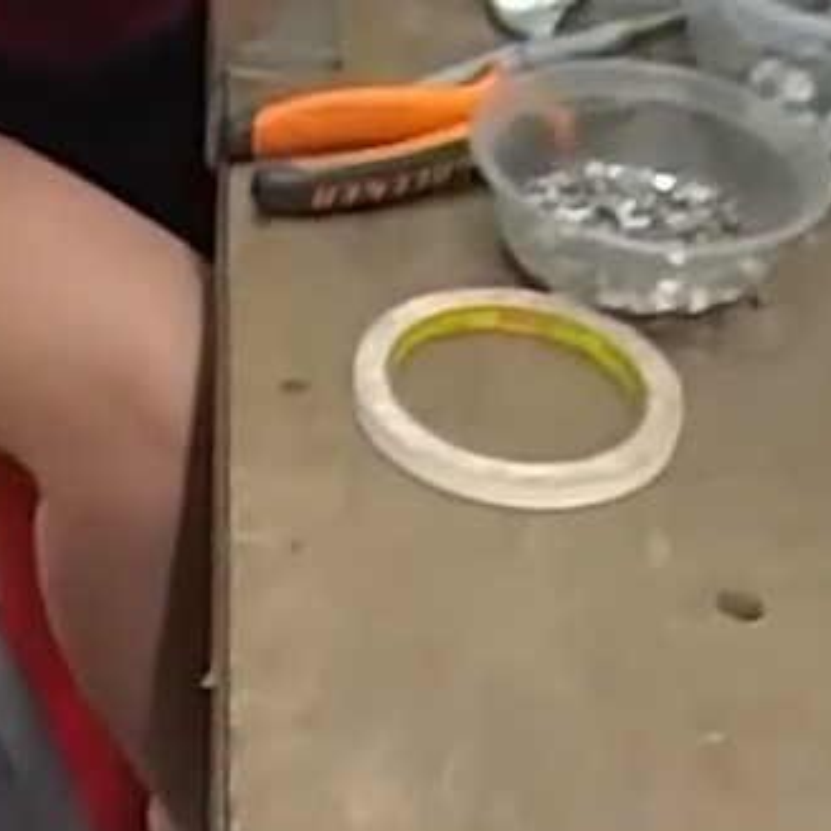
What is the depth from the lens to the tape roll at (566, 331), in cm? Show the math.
Edge pixels: (351, 367), (684, 423)
Physical span across the view ~ 10.2 cm
Span in the image = sqrt((684 - 351)**2 + (423 - 367)**2) = 338 px
Focal length ~ 1910 px
Depth = focal length * physical span / span in the image = 1910 * 10.2 / 338 = 57.6 cm
